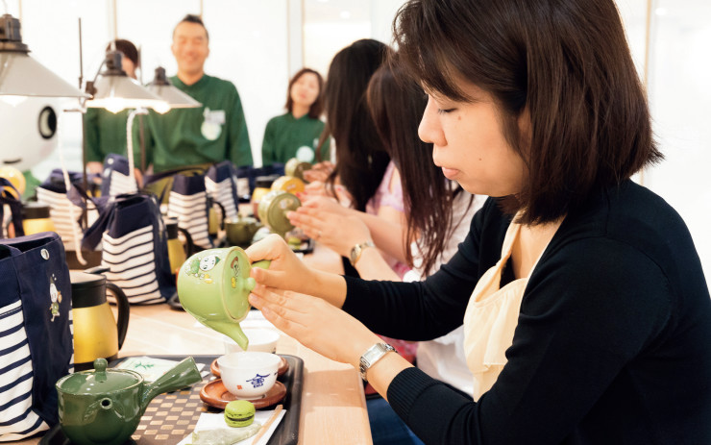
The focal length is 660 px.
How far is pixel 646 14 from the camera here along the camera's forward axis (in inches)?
134

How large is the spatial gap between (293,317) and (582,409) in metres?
0.49

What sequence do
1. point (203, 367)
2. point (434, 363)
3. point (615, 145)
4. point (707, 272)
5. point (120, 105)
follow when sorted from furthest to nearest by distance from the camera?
1. point (707, 272)
2. point (120, 105)
3. point (434, 363)
4. point (203, 367)
5. point (615, 145)

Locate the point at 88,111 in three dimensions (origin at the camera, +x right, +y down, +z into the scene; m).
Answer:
(-1.67, -0.69, 4.14)

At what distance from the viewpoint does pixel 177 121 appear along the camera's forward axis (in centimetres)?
409

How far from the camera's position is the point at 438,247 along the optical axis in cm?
171

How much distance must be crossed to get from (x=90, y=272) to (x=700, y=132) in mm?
2791

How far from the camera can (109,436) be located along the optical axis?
2.87ft

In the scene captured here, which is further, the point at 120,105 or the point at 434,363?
the point at 120,105

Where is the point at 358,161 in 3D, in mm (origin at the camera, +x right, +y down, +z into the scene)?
(12, -210, 2283)

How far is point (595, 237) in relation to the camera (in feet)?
2.65

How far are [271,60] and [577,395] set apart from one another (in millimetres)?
6218

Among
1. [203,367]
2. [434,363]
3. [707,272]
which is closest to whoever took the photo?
[203,367]

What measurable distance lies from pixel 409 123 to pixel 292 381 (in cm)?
85

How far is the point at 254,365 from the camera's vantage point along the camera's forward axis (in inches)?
42.6

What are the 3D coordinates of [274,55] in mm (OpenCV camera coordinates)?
(-816, -1680, 6621)

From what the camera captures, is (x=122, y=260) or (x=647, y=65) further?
(x=647, y=65)

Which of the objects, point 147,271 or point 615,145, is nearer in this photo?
point 615,145

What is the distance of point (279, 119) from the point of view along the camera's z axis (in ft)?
18.4

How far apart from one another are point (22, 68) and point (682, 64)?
2.98m

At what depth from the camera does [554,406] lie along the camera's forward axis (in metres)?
0.80

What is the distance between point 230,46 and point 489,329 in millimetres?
6013

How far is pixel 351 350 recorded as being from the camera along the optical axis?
105 cm
